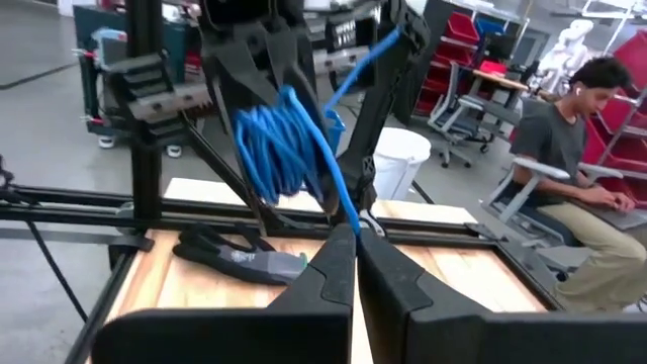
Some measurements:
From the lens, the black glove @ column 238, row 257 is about 0.52 meters away.
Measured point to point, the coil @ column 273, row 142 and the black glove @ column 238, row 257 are 0.44 meters apart.
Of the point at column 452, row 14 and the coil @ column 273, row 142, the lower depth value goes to the coil @ column 273, row 142.
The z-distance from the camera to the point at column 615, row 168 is 2.50 meters.
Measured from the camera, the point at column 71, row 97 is 2.77 meters away.
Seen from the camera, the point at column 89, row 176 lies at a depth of 1.89 meters.
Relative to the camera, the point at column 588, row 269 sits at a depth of 1.51 meters.
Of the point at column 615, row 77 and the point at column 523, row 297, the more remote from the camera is the point at column 615, row 77.
